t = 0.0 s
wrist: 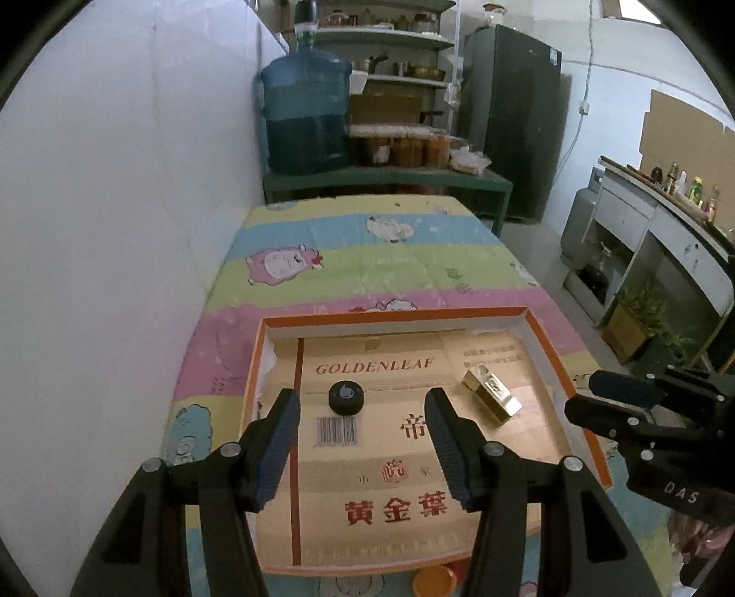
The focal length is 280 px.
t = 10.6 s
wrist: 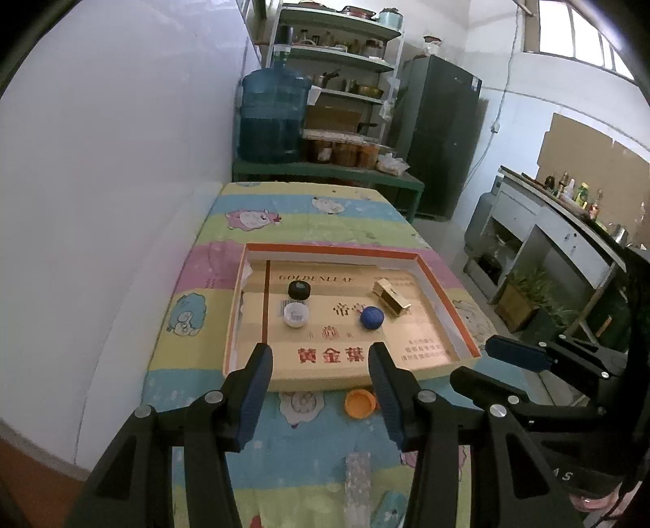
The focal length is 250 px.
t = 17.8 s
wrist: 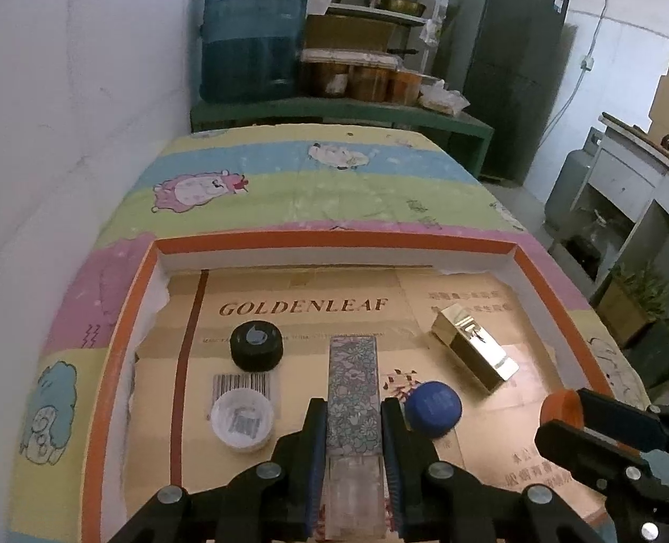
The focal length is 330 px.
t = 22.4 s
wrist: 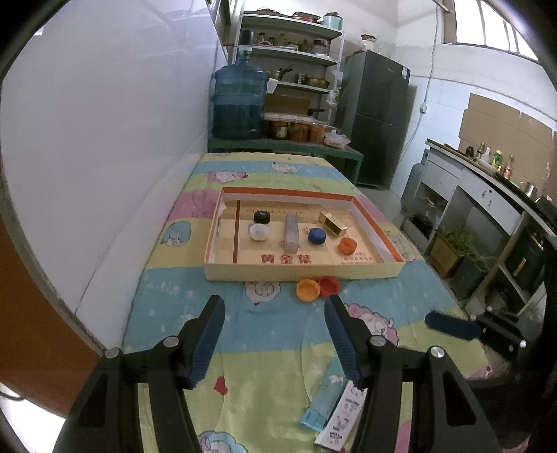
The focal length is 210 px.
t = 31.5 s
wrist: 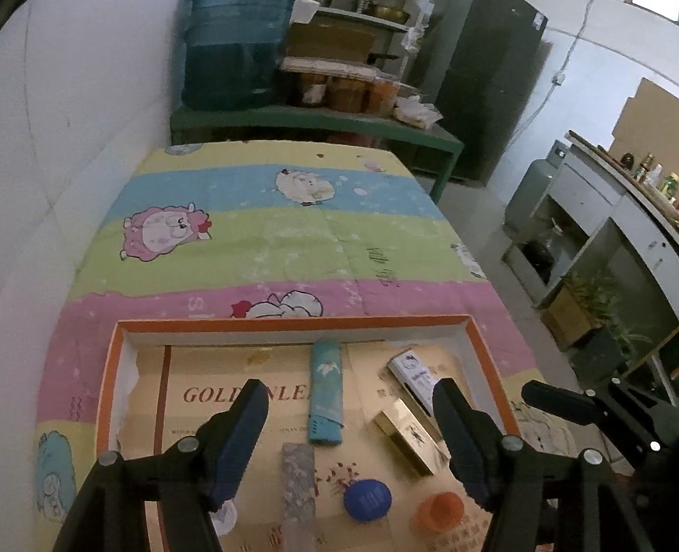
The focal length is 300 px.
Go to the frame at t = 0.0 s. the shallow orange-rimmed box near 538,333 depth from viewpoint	10.8 in
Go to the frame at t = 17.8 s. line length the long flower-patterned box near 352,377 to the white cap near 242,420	2.7 in
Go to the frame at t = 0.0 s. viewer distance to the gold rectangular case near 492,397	8.8 in
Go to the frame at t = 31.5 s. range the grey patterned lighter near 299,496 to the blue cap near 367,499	1.7 in
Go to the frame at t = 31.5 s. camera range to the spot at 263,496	5.7 in
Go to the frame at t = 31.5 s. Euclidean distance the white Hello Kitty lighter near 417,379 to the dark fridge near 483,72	77.0 in
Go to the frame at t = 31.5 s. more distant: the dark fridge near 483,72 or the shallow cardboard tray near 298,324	the dark fridge
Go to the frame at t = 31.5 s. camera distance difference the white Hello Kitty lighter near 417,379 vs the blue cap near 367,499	2.9 in
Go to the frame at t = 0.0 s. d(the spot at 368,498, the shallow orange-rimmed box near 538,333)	9.7 in
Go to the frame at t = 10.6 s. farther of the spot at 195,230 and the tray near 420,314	the spot at 195,230
